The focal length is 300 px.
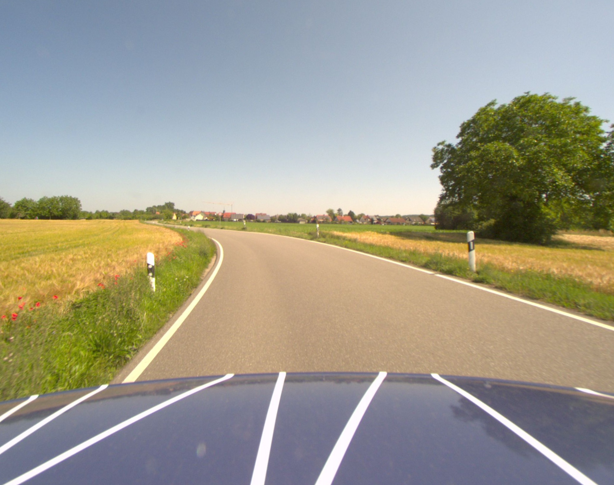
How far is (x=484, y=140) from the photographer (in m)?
32.4

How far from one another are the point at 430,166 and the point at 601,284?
101 feet

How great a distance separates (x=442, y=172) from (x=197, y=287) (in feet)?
112

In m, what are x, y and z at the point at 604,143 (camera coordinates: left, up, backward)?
(-25.25, 8.60, -27.30)

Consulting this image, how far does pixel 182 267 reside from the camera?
8542mm

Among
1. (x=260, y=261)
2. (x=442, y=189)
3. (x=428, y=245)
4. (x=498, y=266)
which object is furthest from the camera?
(x=442, y=189)

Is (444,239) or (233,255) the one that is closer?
(233,255)

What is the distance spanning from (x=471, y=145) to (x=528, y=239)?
10760 mm

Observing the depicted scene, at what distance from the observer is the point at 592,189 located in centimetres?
2785

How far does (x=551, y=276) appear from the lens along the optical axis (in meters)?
10.8

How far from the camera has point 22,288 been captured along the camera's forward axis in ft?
23.4

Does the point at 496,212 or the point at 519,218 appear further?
the point at 496,212

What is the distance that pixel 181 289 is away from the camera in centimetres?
629

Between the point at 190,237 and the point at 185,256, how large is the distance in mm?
17328

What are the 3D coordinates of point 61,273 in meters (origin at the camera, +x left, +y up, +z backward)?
(7.91, -0.99, -8.92)

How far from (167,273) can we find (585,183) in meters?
33.0

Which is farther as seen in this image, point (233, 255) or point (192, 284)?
point (233, 255)

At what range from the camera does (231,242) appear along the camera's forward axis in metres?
21.4

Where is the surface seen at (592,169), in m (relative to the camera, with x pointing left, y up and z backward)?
(-23.41, 6.12, -26.42)

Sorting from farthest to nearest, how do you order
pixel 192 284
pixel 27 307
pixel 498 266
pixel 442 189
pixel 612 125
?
pixel 442 189, pixel 612 125, pixel 498 266, pixel 192 284, pixel 27 307

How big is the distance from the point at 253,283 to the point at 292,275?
1379mm

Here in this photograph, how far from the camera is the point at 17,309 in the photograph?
4868mm

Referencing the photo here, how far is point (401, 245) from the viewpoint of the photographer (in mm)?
20640
